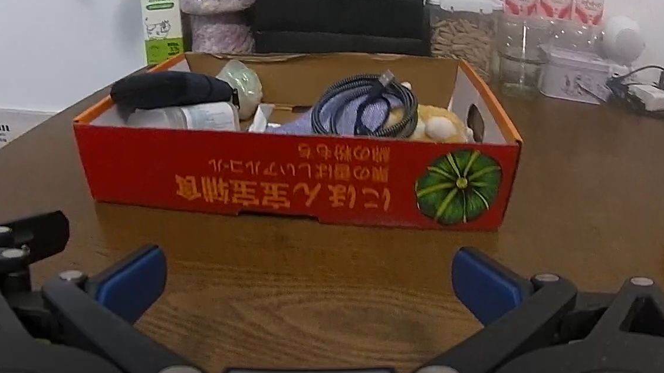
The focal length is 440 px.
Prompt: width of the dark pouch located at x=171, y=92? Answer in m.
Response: 0.030

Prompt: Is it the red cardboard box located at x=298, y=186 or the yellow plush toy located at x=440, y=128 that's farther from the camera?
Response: yellow plush toy

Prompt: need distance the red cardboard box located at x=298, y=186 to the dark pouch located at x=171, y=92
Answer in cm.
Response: 13.1

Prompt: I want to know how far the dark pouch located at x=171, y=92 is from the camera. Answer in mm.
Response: 337

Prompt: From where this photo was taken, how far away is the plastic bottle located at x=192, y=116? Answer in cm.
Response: 35.0

